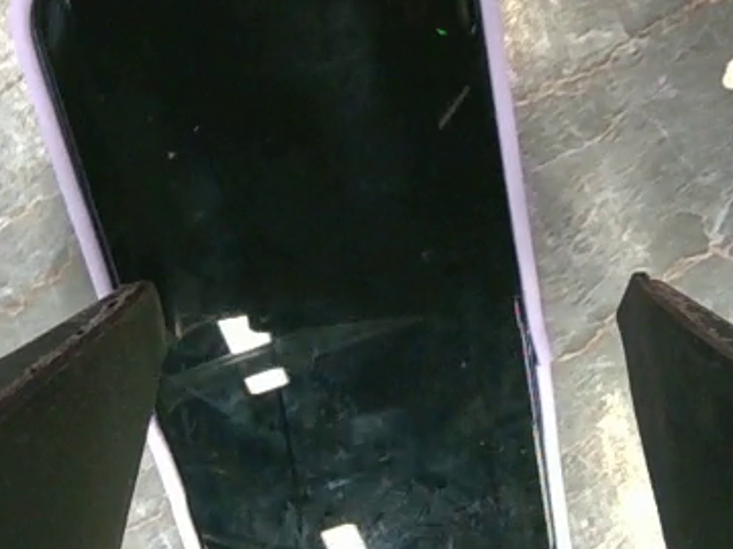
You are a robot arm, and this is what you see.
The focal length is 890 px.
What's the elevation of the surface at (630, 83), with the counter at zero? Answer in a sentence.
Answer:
The surface at (630, 83) is 0 millimeters above the counter.
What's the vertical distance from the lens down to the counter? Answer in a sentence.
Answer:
The lens's height over the counter is 152 millimeters.
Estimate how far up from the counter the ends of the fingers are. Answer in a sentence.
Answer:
The fingertips are 20 millimeters off the counter.
